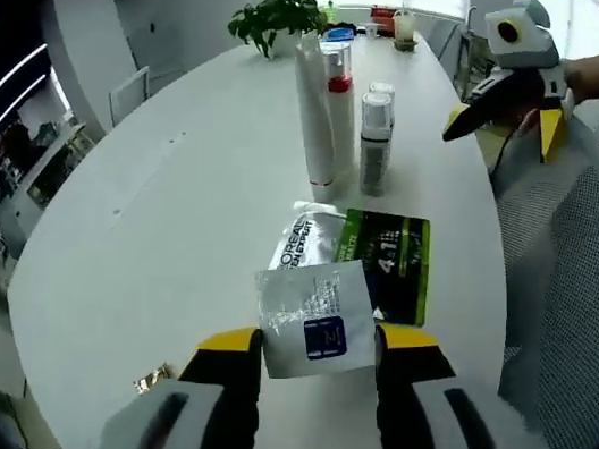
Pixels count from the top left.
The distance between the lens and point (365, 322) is 118 mm.
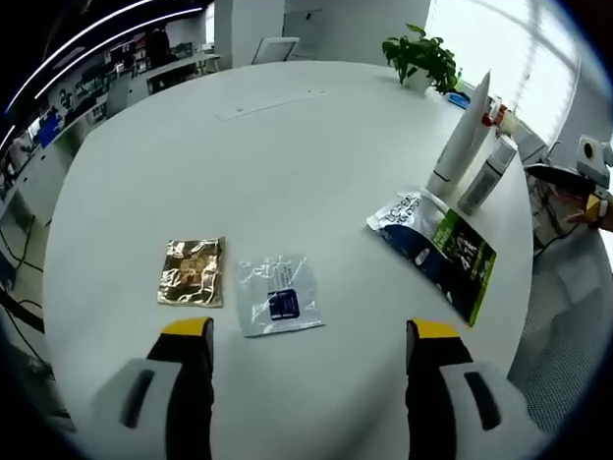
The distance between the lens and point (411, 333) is 88 mm.
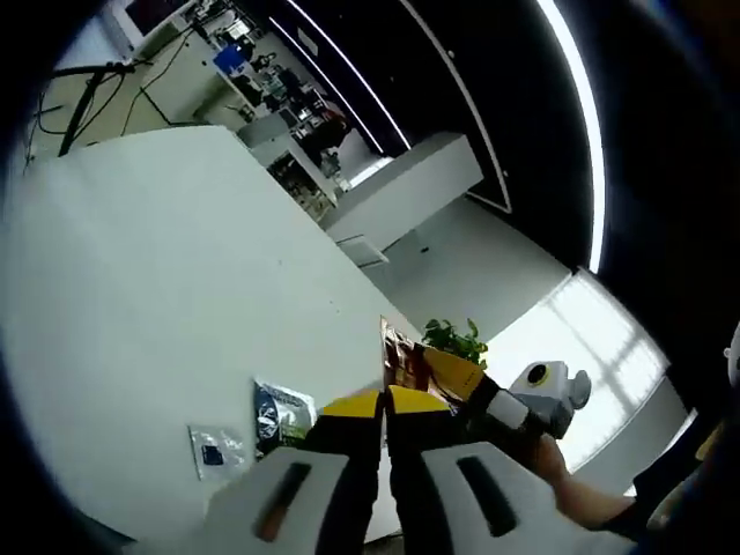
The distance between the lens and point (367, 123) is 4847 mm.
